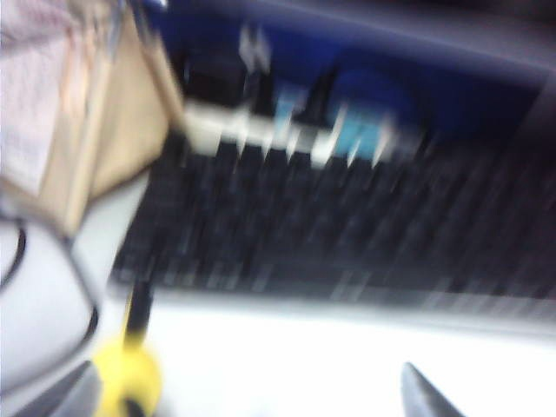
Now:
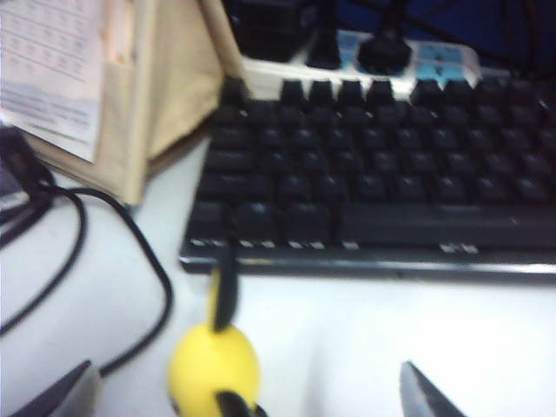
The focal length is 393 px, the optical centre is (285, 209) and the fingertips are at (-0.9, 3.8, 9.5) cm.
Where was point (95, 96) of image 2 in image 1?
[47, 141]
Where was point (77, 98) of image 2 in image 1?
[30, 141]
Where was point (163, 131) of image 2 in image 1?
[106, 172]
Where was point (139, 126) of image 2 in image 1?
[84, 170]
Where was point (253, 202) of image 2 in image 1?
[178, 245]
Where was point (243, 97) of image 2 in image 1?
[184, 152]
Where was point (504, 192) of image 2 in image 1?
[381, 253]
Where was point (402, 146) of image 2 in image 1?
[310, 208]
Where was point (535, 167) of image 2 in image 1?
[410, 236]
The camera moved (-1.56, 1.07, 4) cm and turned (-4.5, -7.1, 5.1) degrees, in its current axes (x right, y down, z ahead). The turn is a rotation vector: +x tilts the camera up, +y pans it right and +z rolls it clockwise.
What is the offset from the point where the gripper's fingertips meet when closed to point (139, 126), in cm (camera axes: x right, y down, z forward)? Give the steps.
Match in image 1: (84, 170)
Lens distortion: small
Without the rotation = (84, 170) rotated by (4.5, 7.1, -5.1) degrees = (137, 157)
Parallax in y = 157 − 126 = 31 px
Pixels from centre = 157 − 209 = -52 px
Depth = (focal length × move down − pixels from centre × move ahead) ÷ parallax = (393 × 1.07 − (-52) × 4) ÷ 31 = (420.51 − (-208)) ÷ 31 = 628.51 ÷ 31 = 20.3 cm
Right of the camera = (x − centre x) × depth ÷ focal length = (139 − 285) × 20.3 ÷ 393 = -7.5 cm
Down from the camera = (y − centre y) × depth ÷ focal length = (126 − 209) × 20.3 ÷ 393 = -4.3 cm
From the fingertips = (right, down, depth) − fingertips = (-7.5, -4.3, 20.3) − (-0.9, 3.8, 9.5) = (-6.6, -8.1, 10.8) cm
Between the fingers? no
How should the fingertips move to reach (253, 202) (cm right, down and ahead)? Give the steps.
Match in image 1: (178, 245)
Lens distortion: small
Without the rotation = (178, 245) rotated by (4.5, 7.1, -5.1) degrees = (231, 220)
Parallax in x = 231 − 253 = -22 px
Pixels from centre = 231 − 285 = -54 px
Depth = (focal length × move right − pixels from centre × move ahead) ÷ parallax = (393 × (-1.56) − (-54) × 4) ÷ (-22) = (-613.08 − (-216)) ÷ (-22) = -397.08 ÷ (-22) = 18.0 cm
Right of the camera = (x − centre x) × depth ÷ focal length = (253 − 285) × 18.0 ÷ 393 = -1.5 cm
Down from the camera = (y − centre y) × depth ÷ focal length = (202 − 209) × 18.0 ÷ 393 = -0.3 cm
From the fingertips = (right, down, depth) − fingertips = (-1.5, -0.3, 18.0) − (-0.9, 3.8, 9.5) = (-0.6, -4.1, 8.5) cm
Between the fingers? no
